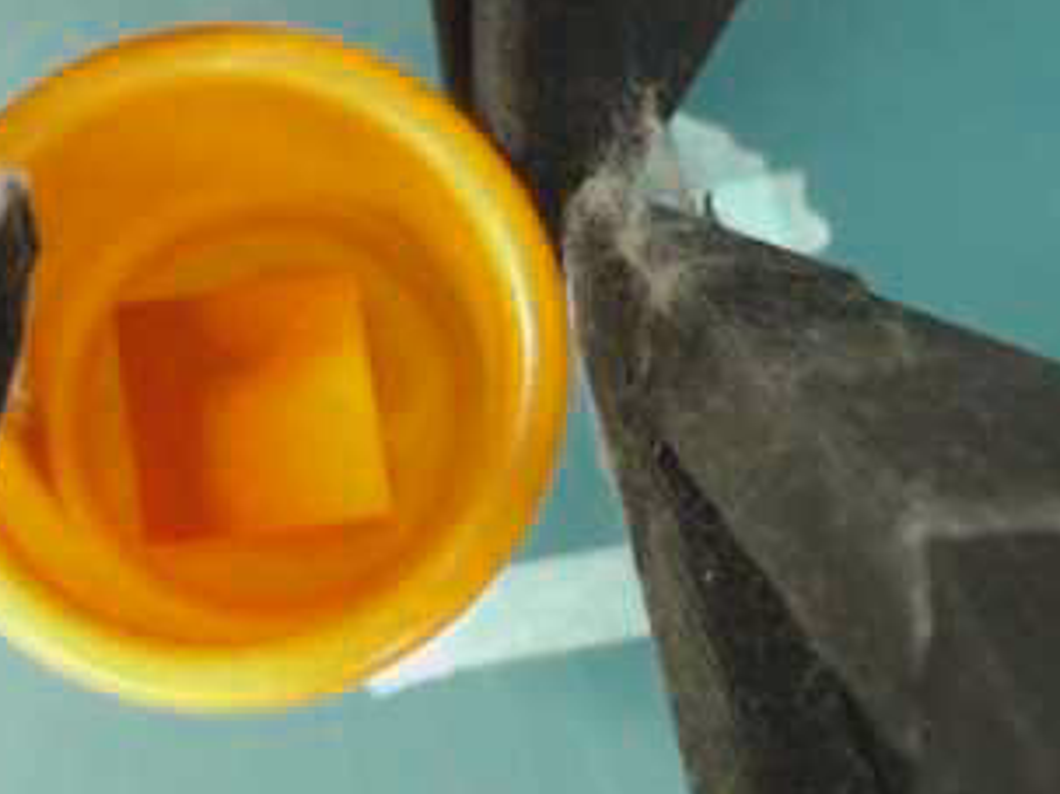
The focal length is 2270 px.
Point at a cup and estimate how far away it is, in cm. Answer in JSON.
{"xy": [505, 344], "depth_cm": 17.9}
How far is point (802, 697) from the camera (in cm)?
12.2
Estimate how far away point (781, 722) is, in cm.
12.3
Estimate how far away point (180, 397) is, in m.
0.195
